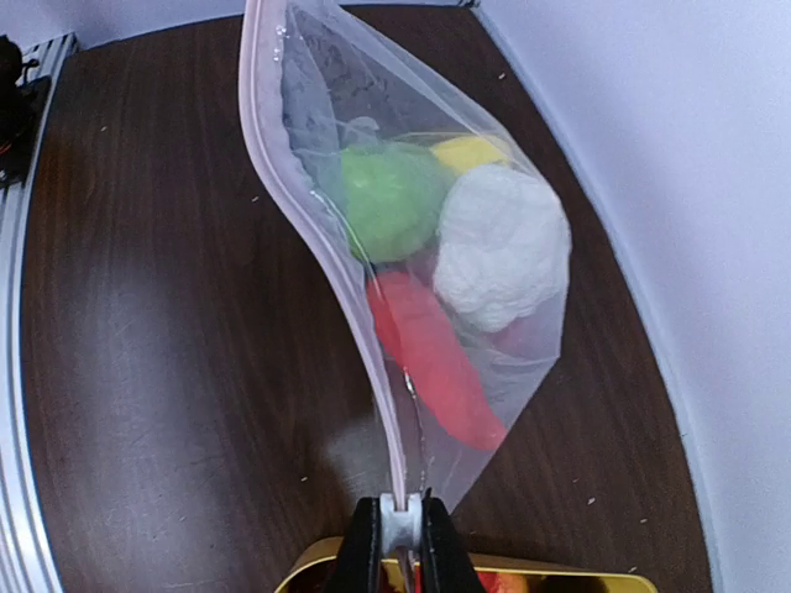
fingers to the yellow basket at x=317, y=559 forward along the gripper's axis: 8 cm
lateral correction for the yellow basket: Left
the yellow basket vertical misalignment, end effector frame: 16 cm down
